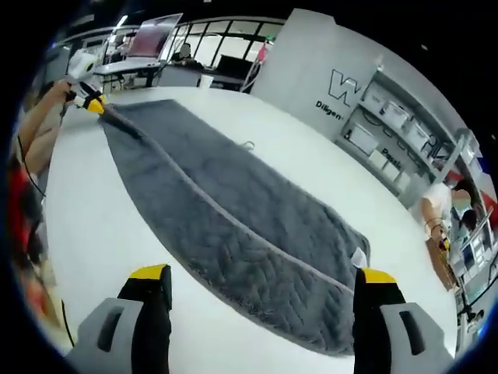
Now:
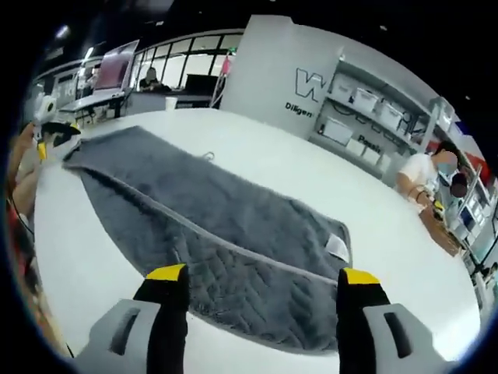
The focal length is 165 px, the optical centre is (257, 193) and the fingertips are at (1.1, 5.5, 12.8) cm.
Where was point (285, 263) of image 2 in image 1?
[320, 270]
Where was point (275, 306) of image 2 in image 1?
[312, 312]
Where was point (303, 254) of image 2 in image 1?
[333, 262]
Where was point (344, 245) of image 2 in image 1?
[365, 259]
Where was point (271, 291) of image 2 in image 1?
[310, 297]
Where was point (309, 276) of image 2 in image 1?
[340, 286]
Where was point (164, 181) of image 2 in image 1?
[207, 166]
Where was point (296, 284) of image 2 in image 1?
[331, 293]
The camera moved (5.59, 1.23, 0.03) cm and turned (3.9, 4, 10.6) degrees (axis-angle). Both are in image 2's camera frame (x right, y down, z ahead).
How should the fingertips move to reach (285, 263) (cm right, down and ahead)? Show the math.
Match in image 1: (320, 270)
Lens distortion: too large to triangulate
Depth ≈ 19.1 cm
Right of the camera ≈ 3.5 cm
Down from the camera ≈ 8.6 cm
From the fingertips = (right, down, depth) − fingertips = (3.5, 8.6, 19.1) − (1.1, 5.5, 12.8) = (2.4, 3.1, 6.3) cm
Between the fingers? no
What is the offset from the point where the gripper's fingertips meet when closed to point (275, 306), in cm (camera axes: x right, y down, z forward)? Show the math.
Match in image 1: (312, 312)
Lens distortion: too large to triangulate
Depth ≈ 13.9 cm
Right of the camera ≈ 1.8 cm
Down from the camera ≈ 11.5 cm
From the fingertips = (right, down, depth) − fingertips = (1.8, 11.5, 13.9) − (1.1, 5.5, 12.8) = (0.7, 6.0, 1.1) cm
Between the fingers? no
